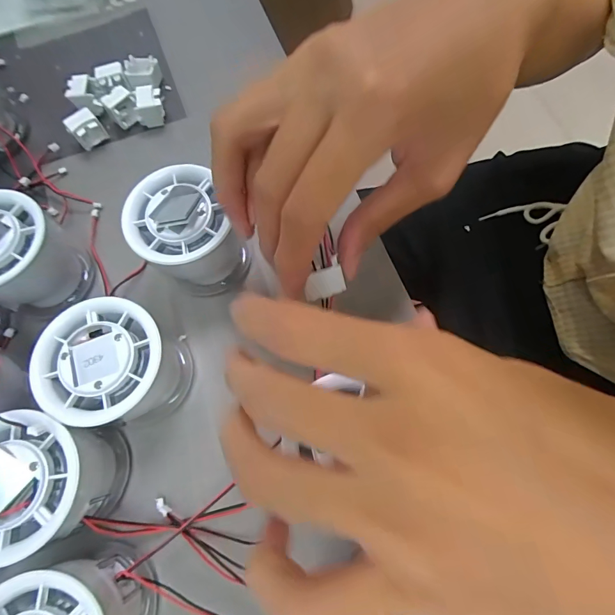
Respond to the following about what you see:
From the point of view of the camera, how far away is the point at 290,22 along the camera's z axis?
40.07 inches

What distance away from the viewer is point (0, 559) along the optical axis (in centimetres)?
14.4

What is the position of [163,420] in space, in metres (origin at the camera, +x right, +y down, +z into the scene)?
(-0.080, 0.063, 0.208)

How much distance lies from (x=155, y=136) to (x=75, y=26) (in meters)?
0.14

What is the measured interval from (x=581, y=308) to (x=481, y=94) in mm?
268

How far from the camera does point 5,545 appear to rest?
14.7 cm

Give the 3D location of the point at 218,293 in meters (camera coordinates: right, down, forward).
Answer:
(-0.054, -0.008, 0.227)

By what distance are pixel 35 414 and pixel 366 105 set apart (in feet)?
0.59

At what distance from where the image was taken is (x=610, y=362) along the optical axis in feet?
0.99

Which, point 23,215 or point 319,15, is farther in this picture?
point 319,15

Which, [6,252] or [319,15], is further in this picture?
[319,15]

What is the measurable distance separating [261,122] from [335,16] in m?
1.26

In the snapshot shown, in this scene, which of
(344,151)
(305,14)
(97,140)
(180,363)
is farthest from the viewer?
(305,14)

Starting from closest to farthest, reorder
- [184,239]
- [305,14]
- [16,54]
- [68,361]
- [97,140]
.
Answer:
[68,361], [184,239], [97,140], [16,54], [305,14]

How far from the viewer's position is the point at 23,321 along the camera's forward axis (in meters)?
0.23

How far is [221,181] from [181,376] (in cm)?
11.7

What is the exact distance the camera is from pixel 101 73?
0.883 ft

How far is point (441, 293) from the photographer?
15.72 inches

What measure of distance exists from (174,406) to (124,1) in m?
0.35

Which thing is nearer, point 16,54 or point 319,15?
point 16,54

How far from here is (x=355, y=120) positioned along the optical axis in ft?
0.38

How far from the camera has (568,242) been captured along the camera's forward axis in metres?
0.34

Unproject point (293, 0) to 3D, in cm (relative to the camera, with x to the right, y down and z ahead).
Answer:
(-3.7, -79.4, 96.4)
